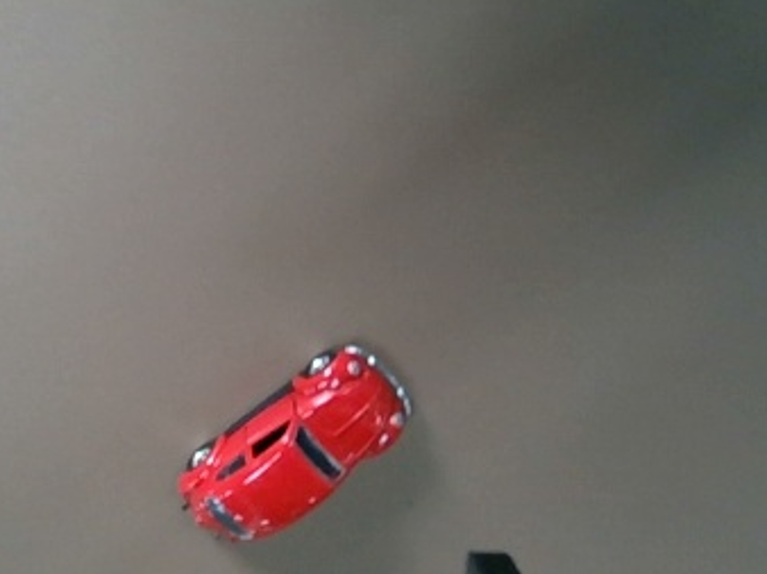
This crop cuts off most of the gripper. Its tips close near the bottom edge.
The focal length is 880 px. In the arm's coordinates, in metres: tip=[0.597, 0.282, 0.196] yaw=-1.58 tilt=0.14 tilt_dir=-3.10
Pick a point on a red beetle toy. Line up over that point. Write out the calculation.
Red beetle toy: pixel (298, 448)
Where the gripper would land: (237, 279)
Offset right in the picture ≈ 0.023 m
Offset up in the picture ≈ -0.061 m
Picture right, in the arm's axes = (cos(yaw), sin(yaw)) = (cos(-1.58), sin(-1.58)) = (-0.009, -1.000)
Picture up, in the arm's axes = (-sin(yaw), cos(yaw)) = (1.000, -0.009)
Move = offset right × picture right + offset up × picture up = 0.023 × (-0.009, -1.000) + (-0.061) × (1.000, -0.009) = (-0.061, -0.022) m
Goal = tip + move = (0.597, 0.282) + (-0.061, -0.022) = (0.536, 0.260) m
Distance to move = √((-0.061)² + (-0.022)²) = 0.065 m
Already lined up (within 0.02 m)? 0.065 ≥ 0.02, so no
